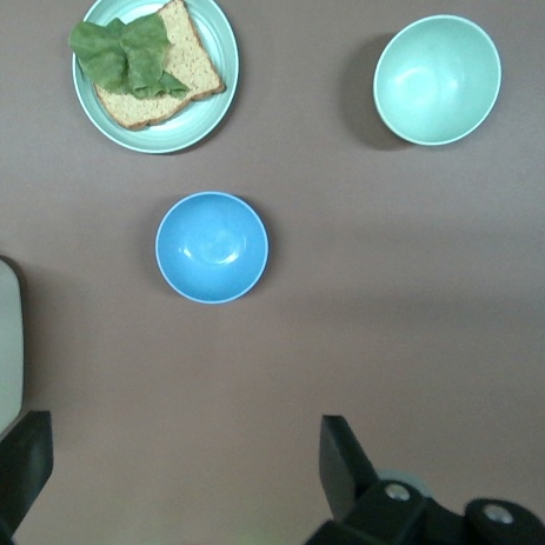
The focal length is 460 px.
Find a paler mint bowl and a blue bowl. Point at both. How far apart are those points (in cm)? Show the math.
Paler mint bowl: pixel (436, 79), depth ≈ 53.5 cm
Blue bowl: pixel (212, 246), depth ≈ 59.1 cm
Difference in the image plane ≈ 32.9 cm
Depth difference = 59.1 − 53.5 = 5.6 cm
Straight-line distance = √(difference in the image plane² + depth difference²) = √(32.9² + 5.6²) = 33.4 cm
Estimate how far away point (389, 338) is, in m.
0.605
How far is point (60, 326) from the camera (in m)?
0.637
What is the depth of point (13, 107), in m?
0.584
